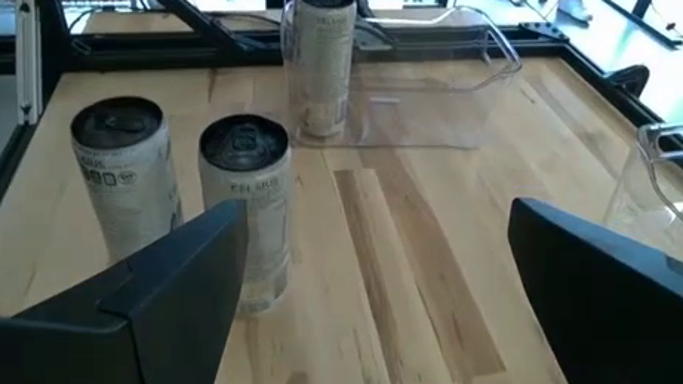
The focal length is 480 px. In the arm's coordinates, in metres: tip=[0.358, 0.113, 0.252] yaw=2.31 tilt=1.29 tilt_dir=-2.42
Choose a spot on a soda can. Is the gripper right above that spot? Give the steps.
Soda can: at (325, 9)
Where the gripper would land: below the image
Offset right in the image ≈ -0.019 m
Offset up in the image ≈ 0.357 m
Image right, in the arm's axes = (cos(yaw), sin(yaw)) = (cos(2.31), sin(2.31)) = (-0.674, 0.739)
Image up, in the arm's axes = (-sin(yaw), cos(yaw)) = (-0.739, -0.674)
Move = offset right × image right + offset up × image up = -0.019 × (-0.674, 0.739) + 0.357 × (-0.739, -0.674) = (-0.251, -0.255) m
Target = tip + move = (0.358, 0.113) + (-0.251, -0.255) = (0.107, -0.142) m
Distance to move = √((-0.251)² + (-0.255)²) = 0.358 m
Lined up (within 0.02 m)? 0.358 ≥ 0.02, so no
